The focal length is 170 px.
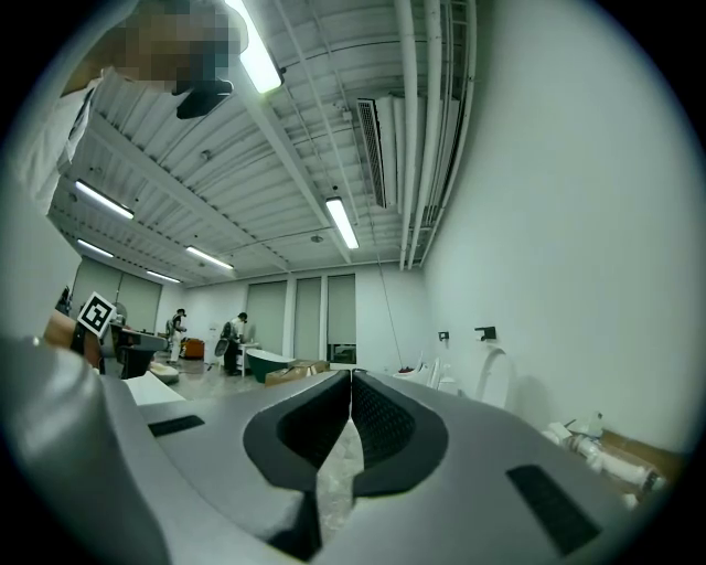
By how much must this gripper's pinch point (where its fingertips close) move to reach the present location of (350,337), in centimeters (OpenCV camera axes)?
(-2.8, 116.2, 362.4)

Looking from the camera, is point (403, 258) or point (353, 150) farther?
point (403, 258)

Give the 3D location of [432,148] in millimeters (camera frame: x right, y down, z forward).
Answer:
(693, -1163, 1098)

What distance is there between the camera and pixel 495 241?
96.4cm

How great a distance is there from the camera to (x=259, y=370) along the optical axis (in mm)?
3130

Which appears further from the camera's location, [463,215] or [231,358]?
[231,358]

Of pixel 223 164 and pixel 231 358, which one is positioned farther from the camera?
pixel 231 358

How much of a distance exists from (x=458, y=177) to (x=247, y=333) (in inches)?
224.18

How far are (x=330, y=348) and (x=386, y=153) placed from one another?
3795 millimetres

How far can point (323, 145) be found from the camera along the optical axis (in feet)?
4.70

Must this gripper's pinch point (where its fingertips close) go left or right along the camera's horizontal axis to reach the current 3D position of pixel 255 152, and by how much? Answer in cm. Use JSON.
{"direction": "left", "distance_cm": 105.6}

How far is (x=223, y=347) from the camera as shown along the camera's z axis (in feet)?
10.77

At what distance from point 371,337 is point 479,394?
2.71m

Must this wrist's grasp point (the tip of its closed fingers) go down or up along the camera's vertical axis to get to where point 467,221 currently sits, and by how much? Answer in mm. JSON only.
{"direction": "up", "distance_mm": 667}

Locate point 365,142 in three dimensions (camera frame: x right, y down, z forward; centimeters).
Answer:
(13.1, -132.7, 127.5)

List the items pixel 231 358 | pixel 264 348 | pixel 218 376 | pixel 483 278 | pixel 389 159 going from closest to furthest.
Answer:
pixel 483 278, pixel 389 159, pixel 218 376, pixel 231 358, pixel 264 348

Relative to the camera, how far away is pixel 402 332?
3314 millimetres

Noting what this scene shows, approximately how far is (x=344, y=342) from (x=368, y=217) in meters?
2.73

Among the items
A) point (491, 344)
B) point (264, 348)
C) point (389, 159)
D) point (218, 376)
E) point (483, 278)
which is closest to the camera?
point (491, 344)

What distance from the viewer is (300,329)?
409.8 cm

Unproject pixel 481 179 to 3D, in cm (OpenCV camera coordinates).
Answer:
(101.8, -82.7, 97.5)

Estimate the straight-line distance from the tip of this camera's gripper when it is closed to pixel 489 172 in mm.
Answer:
1519

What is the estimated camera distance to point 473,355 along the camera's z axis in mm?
1343

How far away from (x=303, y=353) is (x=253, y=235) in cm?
295.8

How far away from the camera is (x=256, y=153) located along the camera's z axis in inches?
55.54

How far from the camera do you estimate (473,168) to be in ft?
3.39

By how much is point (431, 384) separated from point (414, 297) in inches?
87.78
